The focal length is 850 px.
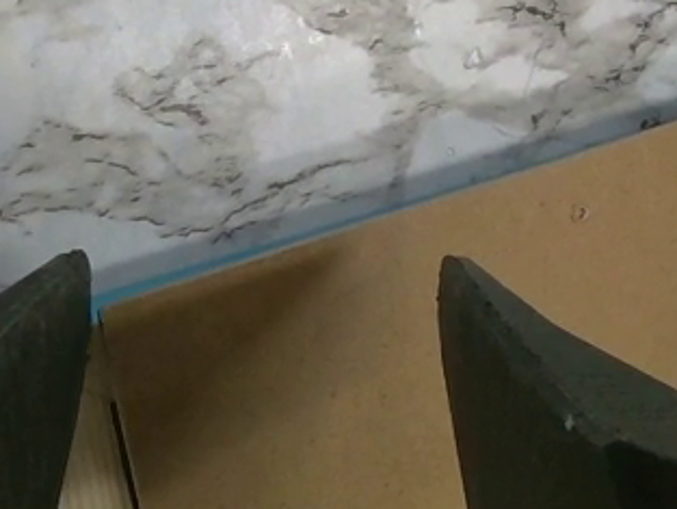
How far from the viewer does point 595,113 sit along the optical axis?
234 millimetres

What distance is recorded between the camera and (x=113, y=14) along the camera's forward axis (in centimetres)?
16.4

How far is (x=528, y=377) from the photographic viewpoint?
3.74 inches

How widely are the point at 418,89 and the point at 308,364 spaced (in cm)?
7.5

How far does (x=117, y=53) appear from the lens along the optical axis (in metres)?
0.166

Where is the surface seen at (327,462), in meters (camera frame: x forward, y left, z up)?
(0.174, 0.002, -0.041)

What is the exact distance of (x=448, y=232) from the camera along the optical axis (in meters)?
0.180

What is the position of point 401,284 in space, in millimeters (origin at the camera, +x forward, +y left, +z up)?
(176, -13, -6)

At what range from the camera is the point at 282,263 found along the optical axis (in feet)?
0.532

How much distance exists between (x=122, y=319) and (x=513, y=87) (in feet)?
0.398

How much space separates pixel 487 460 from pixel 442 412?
0.070 m

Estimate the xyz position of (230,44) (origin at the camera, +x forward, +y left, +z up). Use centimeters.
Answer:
(17.8, 2.3, 4.5)

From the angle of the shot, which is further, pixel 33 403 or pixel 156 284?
pixel 156 284

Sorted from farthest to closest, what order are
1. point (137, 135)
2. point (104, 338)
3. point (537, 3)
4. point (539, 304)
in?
point (537, 3) > point (539, 304) > point (137, 135) > point (104, 338)

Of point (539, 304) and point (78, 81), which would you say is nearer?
point (78, 81)

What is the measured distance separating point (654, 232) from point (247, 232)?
10.2 cm

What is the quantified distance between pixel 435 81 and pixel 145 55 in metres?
0.073

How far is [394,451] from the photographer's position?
18.1cm

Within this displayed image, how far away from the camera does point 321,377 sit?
0.557ft

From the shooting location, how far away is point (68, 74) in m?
0.162

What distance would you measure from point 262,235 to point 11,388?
86 mm

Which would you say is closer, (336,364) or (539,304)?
(336,364)

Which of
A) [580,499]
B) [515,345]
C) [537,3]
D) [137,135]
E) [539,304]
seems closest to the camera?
[580,499]
